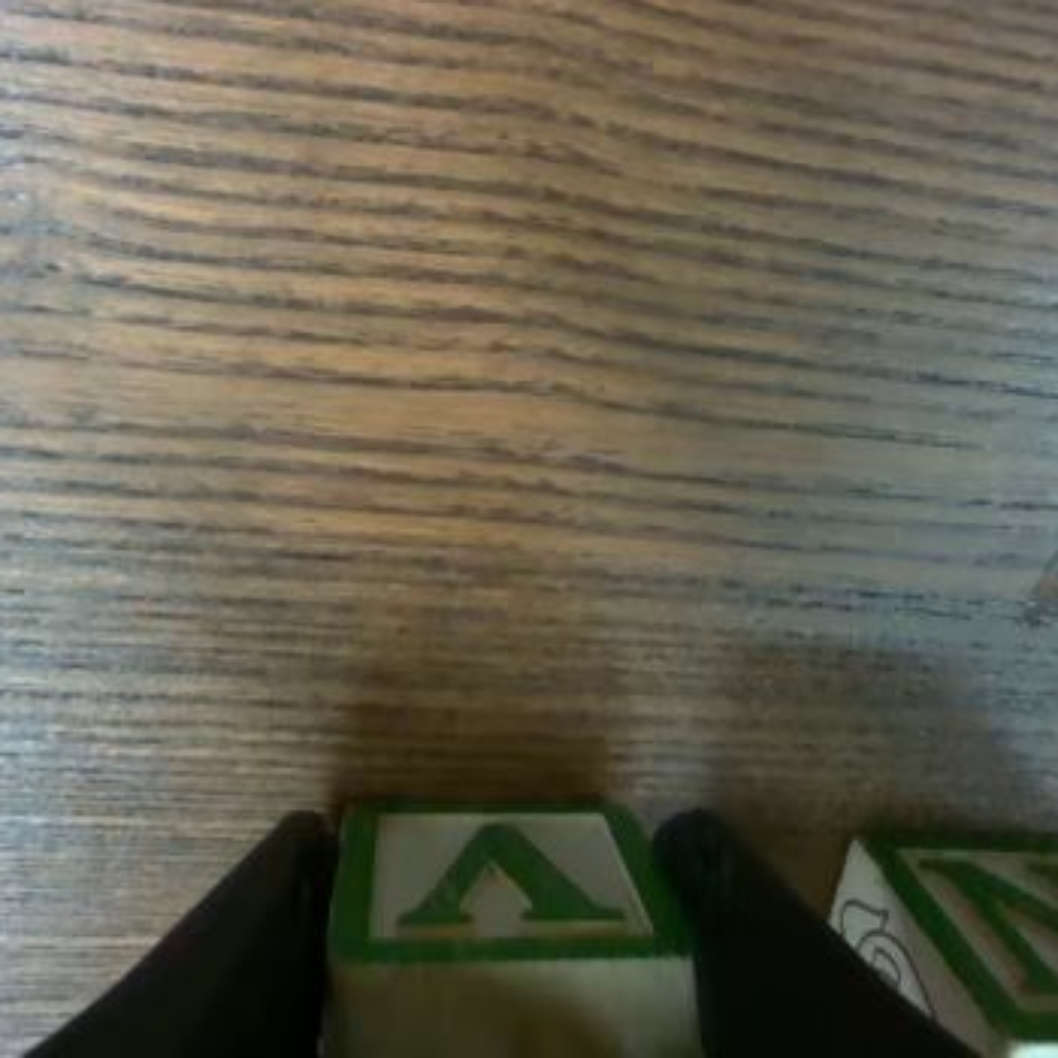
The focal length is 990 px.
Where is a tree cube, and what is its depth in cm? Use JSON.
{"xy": [503, 932], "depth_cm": 8.1}
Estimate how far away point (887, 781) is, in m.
0.11
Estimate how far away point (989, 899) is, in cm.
10.1
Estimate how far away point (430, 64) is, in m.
0.08
